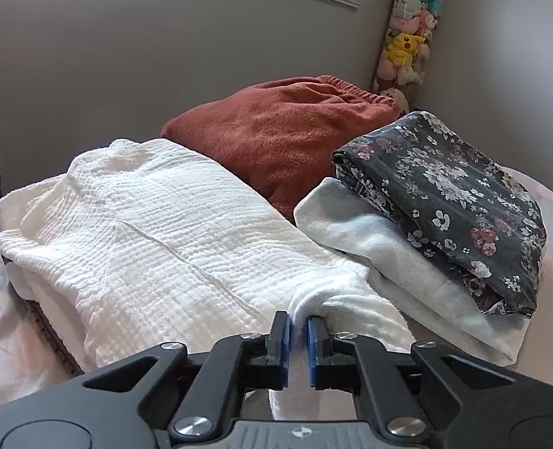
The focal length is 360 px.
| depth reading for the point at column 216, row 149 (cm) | 43 |
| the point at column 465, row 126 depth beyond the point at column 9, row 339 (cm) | 147 |
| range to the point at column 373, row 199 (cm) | 33 |
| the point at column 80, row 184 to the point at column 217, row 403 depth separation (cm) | 25 |
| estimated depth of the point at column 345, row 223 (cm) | 34 |
